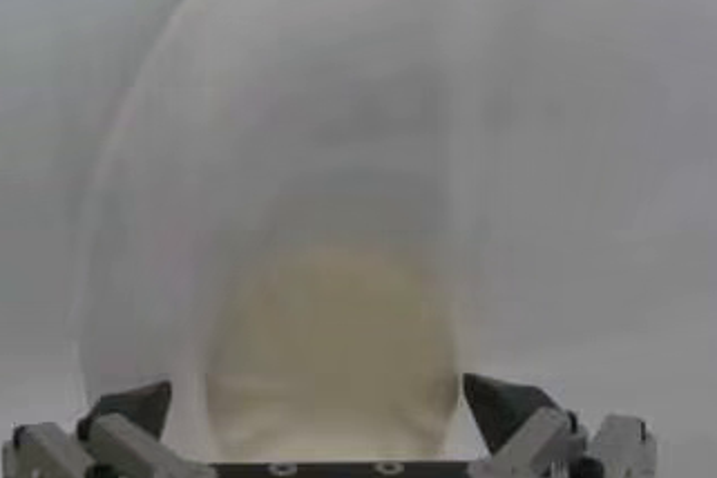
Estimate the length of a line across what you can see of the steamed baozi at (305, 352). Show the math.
True span ≈ 7.5 cm
Endpoints: (216, 354), (453, 349)
Apparent span = sqrt((453 - 216)^2 + (354 - 349)^2) = 237 px
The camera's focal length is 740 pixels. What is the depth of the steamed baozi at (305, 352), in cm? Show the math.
Depth = focal length * true span / apparent span = 740 * 7.5 / 237 = 23.4 cm
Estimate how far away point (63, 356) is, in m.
0.24
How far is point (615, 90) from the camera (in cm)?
22.6
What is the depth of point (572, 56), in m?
0.23
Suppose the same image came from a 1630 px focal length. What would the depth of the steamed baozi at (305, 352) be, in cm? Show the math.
Depth = focal length * true span / apparent span = 1630 * 7.5 / 237 = 51.6 cm
